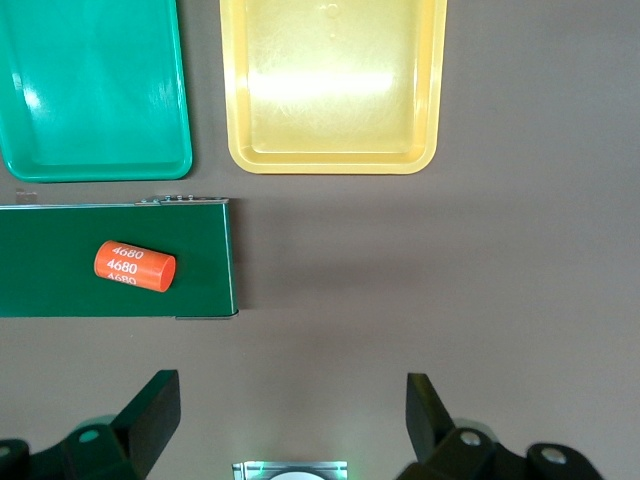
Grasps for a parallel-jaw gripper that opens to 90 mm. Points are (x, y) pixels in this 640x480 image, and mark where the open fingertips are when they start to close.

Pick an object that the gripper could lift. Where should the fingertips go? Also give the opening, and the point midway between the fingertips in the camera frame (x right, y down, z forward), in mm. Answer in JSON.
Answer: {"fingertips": [[134, 288], [138, 243]], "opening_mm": 62, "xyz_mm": [-238, 32, 494]}

